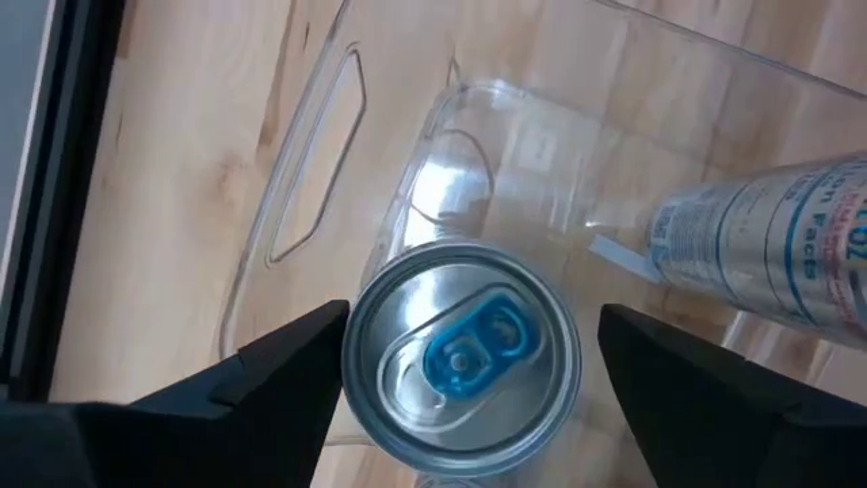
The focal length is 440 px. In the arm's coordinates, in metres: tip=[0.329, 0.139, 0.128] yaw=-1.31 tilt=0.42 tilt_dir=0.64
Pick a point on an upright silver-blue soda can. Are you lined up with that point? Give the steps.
Upright silver-blue soda can: at (461, 359)
Going straight down, the gripper lands at: (478, 324)
Offset right in the image: about -0.003 m
Offset up in the image: about -0.007 m
Image right, in the arm's axes = (cos(yaw), sin(yaw)) = (cos(-1.31), sin(-1.31)) = (0.258, -0.966)
Image up, in the arm's axes = (-sin(yaw), cos(yaw)) = (0.966, 0.258)
Move = offset right * image right + offset up * image up = -0.003 * (0.258, -0.966) + (-0.007) * (0.966, 0.258) = (-0.008, 0.001) m
New position = tip + move = (0.329, 0.139) + (-0.008, 0.001) = (0.321, 0.140) m
Length of the move = sqrt((-0.008)^2 + 0.001^2) = 0.008 m
Lined up (within 0.02 m)? 0.008 < 0.02, so yes
